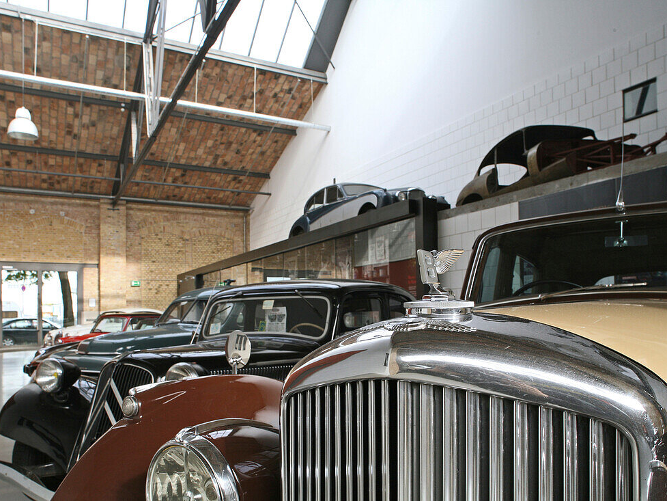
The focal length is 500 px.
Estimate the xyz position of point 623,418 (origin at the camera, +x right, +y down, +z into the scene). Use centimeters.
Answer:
(47, 27, 82)

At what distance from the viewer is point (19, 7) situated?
10641 mm

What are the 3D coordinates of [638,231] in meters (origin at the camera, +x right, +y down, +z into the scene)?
(1.23, -0.08, 2.03)

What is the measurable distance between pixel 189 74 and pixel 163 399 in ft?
26.1

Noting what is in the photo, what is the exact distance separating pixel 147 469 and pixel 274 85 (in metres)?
13.1

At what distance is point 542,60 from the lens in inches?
297

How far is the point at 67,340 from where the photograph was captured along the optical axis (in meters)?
8.48

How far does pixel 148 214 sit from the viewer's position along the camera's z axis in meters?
17.2

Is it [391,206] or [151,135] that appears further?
[151,135]

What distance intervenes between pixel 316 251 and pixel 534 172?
432 cm

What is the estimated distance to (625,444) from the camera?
32.3 inches

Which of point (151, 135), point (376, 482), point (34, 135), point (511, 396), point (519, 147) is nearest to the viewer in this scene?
point (511, 396)

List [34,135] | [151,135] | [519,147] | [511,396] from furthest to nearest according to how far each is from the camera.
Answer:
[151,135]
[34,135]
[519,147]
[511,396]

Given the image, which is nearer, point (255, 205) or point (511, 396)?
point (511, 396)

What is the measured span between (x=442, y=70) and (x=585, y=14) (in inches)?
112

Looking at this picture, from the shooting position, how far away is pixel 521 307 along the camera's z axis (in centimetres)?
169

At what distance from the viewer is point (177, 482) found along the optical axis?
129cm

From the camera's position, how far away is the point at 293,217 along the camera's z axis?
15129mm

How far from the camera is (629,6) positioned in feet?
21.0

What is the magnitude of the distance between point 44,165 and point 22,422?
14.2m

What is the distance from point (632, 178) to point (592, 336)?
4484 mm

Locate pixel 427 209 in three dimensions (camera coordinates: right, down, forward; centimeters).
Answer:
(127, -55, 679)

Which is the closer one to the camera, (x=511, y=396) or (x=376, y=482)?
(x=511, y=396)
